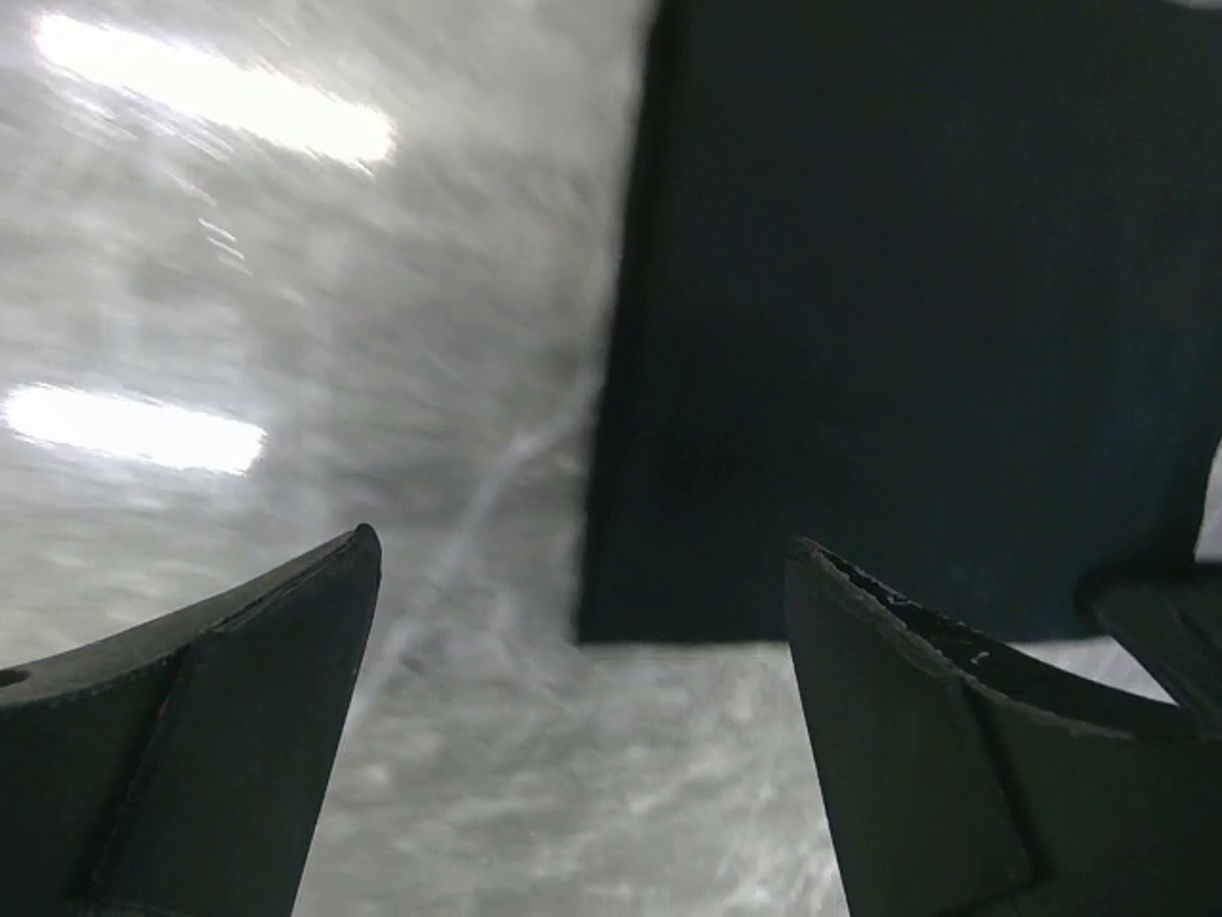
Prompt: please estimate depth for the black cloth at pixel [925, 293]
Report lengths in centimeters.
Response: Maybe 24.5 centimeters.

